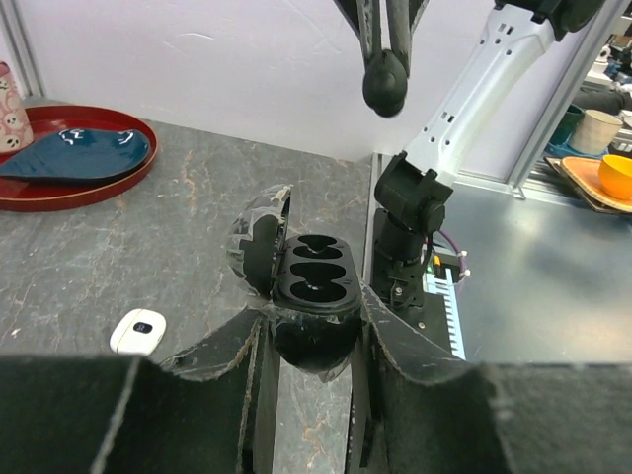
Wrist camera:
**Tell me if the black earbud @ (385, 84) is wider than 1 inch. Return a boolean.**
false

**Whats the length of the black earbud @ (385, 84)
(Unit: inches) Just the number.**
0.9

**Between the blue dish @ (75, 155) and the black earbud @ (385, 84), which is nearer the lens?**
black earbud

